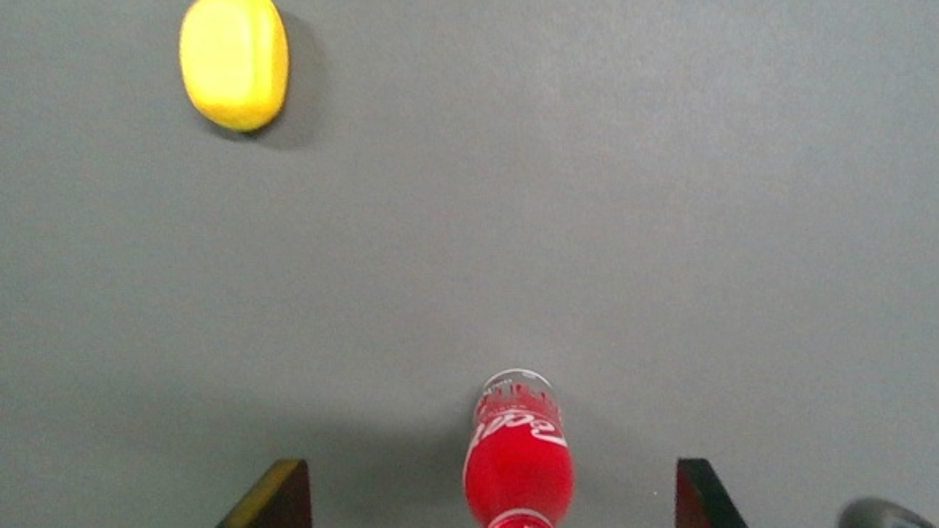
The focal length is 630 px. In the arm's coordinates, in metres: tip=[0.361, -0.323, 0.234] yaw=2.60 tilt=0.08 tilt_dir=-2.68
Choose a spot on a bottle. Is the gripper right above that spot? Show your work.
Bottle: at (519, 473)
Spot straight below the gripper: (495, 321)
Error right in the image ≈ 0.010 m
Error up in the image ≈ -0.043 m
Image right, in the arm's axes = (cos(yaw), sin(yaw)) = (cos(2.60), sin(2.60)) = (-0.857, 0.516)
Image up, in the arm's axes = (-sin(yaw), cos(yaw)) = (-0.516, -0.857)
Move = error right × image right + error up × image up = 0.010 × (-0.857, 0.516) + (-0.043) × (-0.516, -0.857) = (0.014, 0.042) m
Target = tip + move = (0.361, -0.323) + (0.014, 0.042) = (0.375, -0.281) m
Distance to move = √(0.014² + 0.042²) = 0.044 m
Lined up (within 0.02 m)? 0.044 ≥ 0.02, so no
